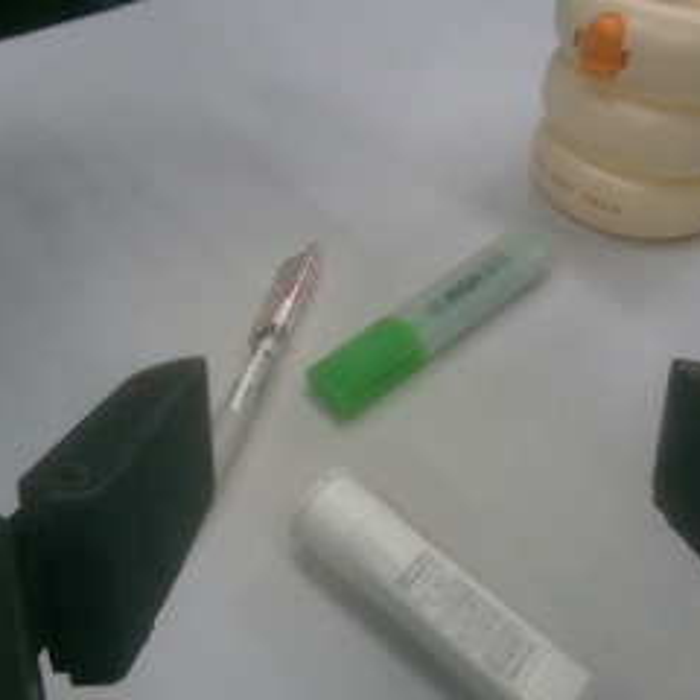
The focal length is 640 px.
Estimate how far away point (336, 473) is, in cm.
19.1
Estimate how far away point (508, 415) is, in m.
0.23
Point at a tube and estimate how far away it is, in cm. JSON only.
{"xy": [436, 584], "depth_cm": 17.0}
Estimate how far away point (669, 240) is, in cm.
29.1
